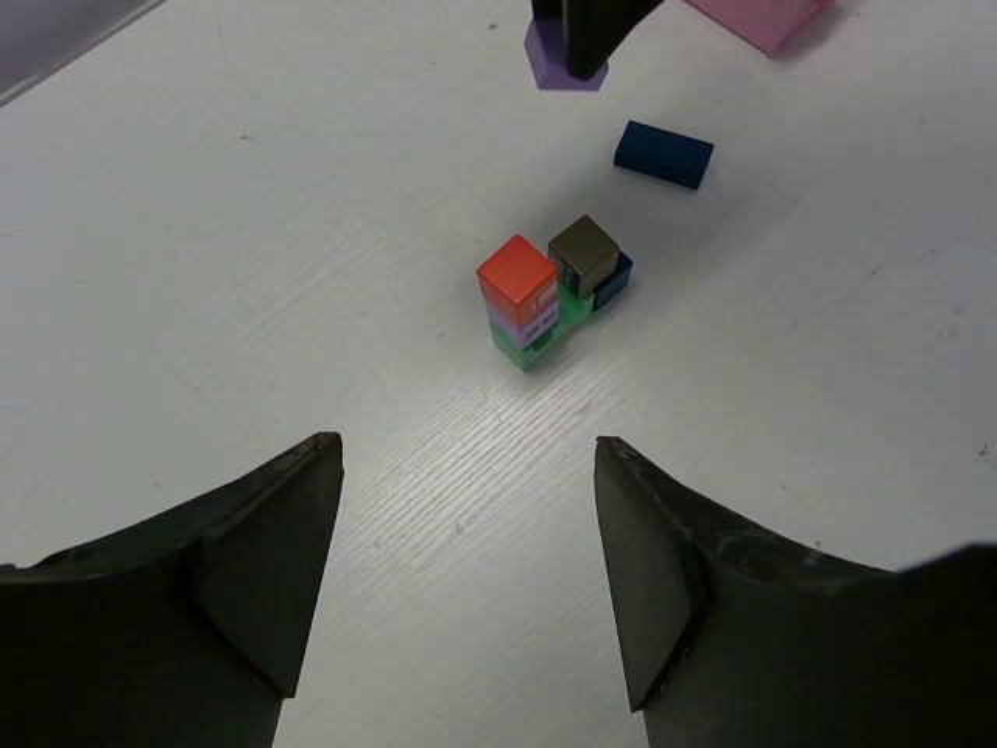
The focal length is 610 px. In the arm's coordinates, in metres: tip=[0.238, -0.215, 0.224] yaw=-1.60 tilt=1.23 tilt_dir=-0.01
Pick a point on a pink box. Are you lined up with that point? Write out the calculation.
Pink box: at (764, 30)
Where the gripper would land if lowered straight down: (499, 536)
Error right in the picture ≈ 0.188 m
Error up in the picture ≈ 0.340 m
Picture right, in the arm's axes = (cos(yaw), sin(yaw)) = (cos(-1.60), sin(-1.60)) = (-0.029, -1.000)
Picture up, in the arm's axes = (-sin(yaw), cos(yaw)) = (1.000, -0.029)
Move = error right · picture right + error up · picture up = 0.188 · (-0.029, -1.000) + 0.340 · (1.000, -0.029) = (0.335, -0.198) m
New position = tip + move = (0.238, -0.215) + (0.335, -0.198) = (0.573, -0.413) m
Length of the move = √(0.335² + (-0.198)²) = 0.389 m
Lined up (within 0.02 m)? 0.389 ≥ 0.02, so no
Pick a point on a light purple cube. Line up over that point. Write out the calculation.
Light purple cube: at (546, 35)
Where the gripper would land if lowered straight down: (499, 536)
Error right in the picture ≈ 0.027 m
Error up in the picture ≈ 0.199 m
Picture right, in the arm's axes = (cos(yaw), sin(yaw)) = (cos(-1.60), sin(-1.60)) = (-0.029, -1.000)
Picture up, in the arm's axes = (-sin(yaw), cos(yaw)) = (1.000, -0.029)
Move = error right · picture right + error up · picture up = 0.027 · (-0.029, -1.000) + 0.199 · (1.000, -0.029) = (0.198, -0.033) m
New position = tip + move = (0.238, -0.215) + (0.198, -0.033) = (0.436, -0.248) m
Length of the move = √(0.198² + (-0.033)²) = 0.201 m
Lined up before moving (within 0.02 m)? 0.201 ≥ 0.02, so no
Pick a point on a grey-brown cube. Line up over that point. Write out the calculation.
Grey-brown cube: at (583, 253)
Where the gripper would land if lowered straight down: (499, 536)
Error right in the picture ≈ 0.049 m
Error up in the picture ≈ 0.144 m
Picture right, in the arm's axes = (cos(yaw), sin(yaw)) = (cos(-1.60), sin(-1.60)) = (-0.029, -1.000)
Picture up, in the arm's axes = (-sin(yaw), cos(yaw)) = (1.000, -0.029)
Move = error right · picture right + error up · picture up = 0.049 · (-0.029, -1.000) + 0.144 · (1.000, -0.029) = (0.143, -0.053) m
New position = tip + move = (0.238, -0.215) + (0.143, -0.053) = (0.381, -0.268) m
Length of the move = √(0.143² + (-0.053)²) = 0.153 m
Lined up before moving (within 0.02 m)? 0.153 ≥ 0.02, so no
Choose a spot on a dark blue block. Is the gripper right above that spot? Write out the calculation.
Dark blue block: at (651, 151)
Where the gripper would land if lowered straight down: (499, 536)
Error right in the picture ≈ 0.104 m
Error up in the picture ≈ 0.246 m
Picture right, in the arm's axes = (cos(yaw), sin(yaw)) = (cos(-1.60), sin(-1.60)) = (-0.029, -1.000)
Picture up, in the arm's axes = (-sin(yaw), cos(yaw)) = (1.000, -0.029)
Move = error right · picture right + error up · picture up = 0.104 · (-0.029, -1.000) + 0.246 · (1.000, -0.029) = (0.243, -0.111) m
New position = tip + move = (0.238, -0.215) + (0.243, -0.111) = (0.481, -0.326) m
Length of the move = √(0.243² + (-0.111)²) = 0.267 m
Lined up (within 0.02 m)? 0.267 ≥ 0.02, so no
